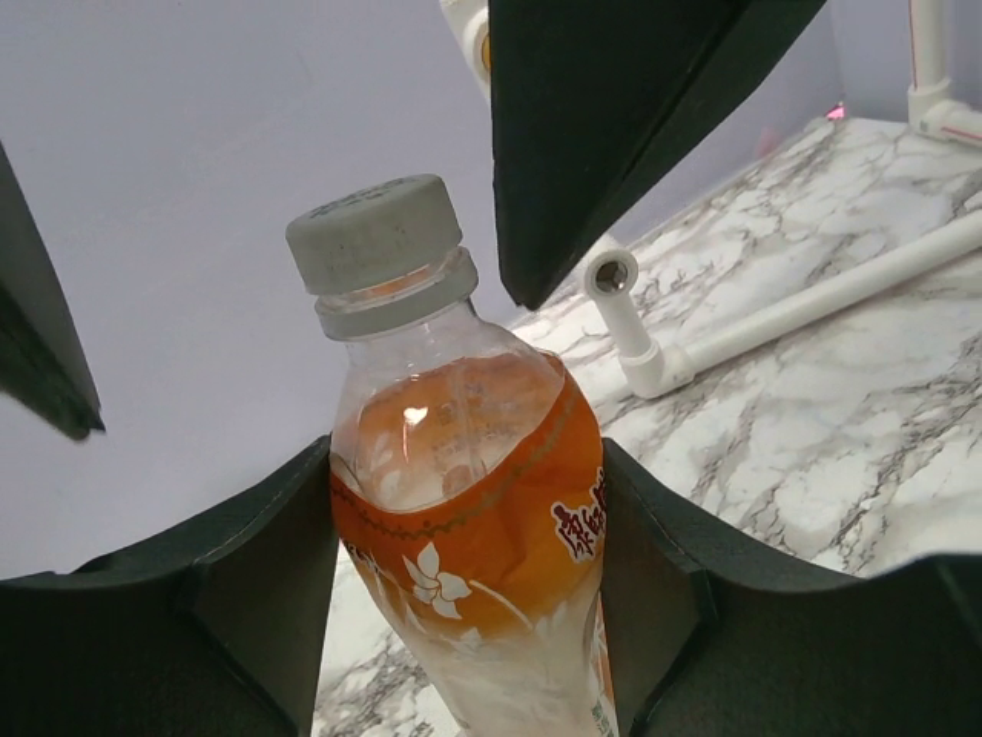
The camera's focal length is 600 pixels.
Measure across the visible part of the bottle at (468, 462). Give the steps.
Physical size ≈ 5.7 cm
Edge pixels: (330, 486), (600, 441)
Size in pixels = sqrt((600 - 330)^2 + (486 - 441)^2) = 274 px
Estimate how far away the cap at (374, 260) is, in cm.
10.4
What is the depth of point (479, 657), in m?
0.113
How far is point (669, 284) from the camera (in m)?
0.609
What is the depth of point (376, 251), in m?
0.097
